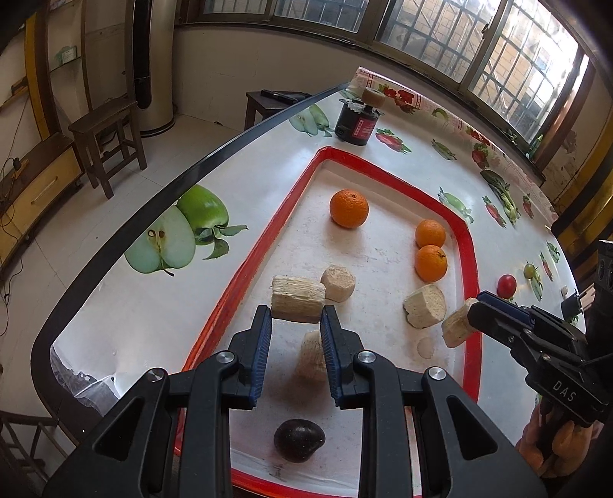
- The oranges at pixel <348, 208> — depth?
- 7.8 inches
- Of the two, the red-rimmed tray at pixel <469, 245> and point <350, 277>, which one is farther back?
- The red-rimmed tray at pixel <469, 245>
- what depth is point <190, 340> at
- 5.3 inches
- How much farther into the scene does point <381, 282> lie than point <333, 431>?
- 2.9 inches
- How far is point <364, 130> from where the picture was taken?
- 12.2 inches
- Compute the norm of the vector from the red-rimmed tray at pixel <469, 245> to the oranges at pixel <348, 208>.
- 6.5 inches
